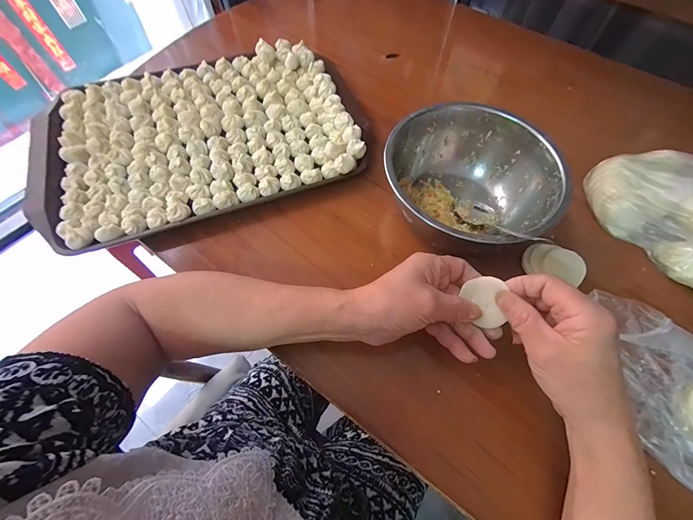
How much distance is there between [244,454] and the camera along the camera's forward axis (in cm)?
27.2

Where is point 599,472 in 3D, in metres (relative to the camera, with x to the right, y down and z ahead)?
(0.174, 0.145, 0.209)

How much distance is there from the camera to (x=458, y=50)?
801 millimetres

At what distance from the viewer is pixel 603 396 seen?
20.9 cm

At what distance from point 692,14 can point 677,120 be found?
0.804ft

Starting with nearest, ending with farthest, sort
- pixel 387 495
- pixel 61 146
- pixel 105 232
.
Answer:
pixel 105 232 < pixel 61 146 < pixel 387 495

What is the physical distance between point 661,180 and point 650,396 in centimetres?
23.7

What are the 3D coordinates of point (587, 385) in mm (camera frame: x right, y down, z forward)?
(166, 86, 210)

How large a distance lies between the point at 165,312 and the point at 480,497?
31.3cm

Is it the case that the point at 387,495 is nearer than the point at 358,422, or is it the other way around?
the point at 358,422

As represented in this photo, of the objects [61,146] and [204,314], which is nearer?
[204,314]

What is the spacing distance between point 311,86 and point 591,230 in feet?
1.444

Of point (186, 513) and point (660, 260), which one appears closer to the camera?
point (186, 513)

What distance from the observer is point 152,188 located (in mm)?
374

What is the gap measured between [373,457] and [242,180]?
481 millimetres

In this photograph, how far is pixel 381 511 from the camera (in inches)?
18.08

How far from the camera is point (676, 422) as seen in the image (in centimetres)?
27.0

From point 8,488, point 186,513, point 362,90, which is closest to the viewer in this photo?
point 8,488

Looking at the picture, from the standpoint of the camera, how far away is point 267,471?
272mm

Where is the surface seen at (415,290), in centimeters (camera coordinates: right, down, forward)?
(5.6, 2.5, 25.0)

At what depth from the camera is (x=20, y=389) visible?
0.185m

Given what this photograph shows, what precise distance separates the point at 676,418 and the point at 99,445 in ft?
1.511

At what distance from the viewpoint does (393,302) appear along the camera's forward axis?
248mm
